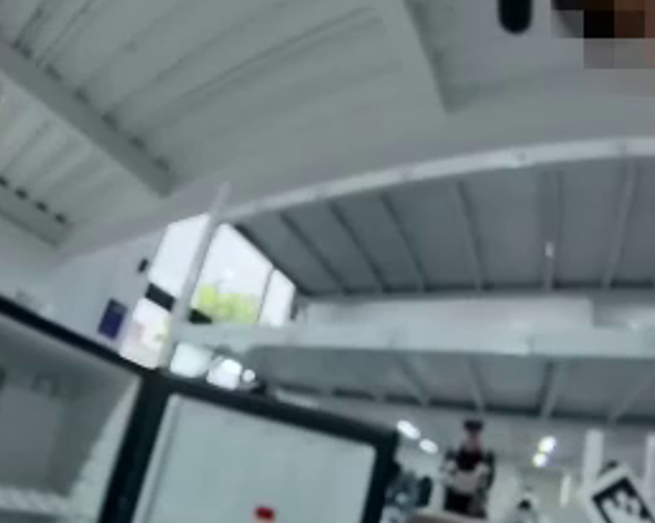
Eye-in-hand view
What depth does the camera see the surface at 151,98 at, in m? about 2.09 metres
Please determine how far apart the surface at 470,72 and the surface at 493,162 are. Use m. about 1.09 metres
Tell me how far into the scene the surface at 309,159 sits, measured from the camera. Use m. about 2.05 metres
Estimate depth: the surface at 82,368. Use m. about 0.57 metres
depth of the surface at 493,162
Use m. about 0.85 metres
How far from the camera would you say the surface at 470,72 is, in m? about 1.70 metres
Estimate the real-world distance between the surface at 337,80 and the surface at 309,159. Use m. about 0.42 metres
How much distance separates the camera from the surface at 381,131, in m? about 1.90 metres
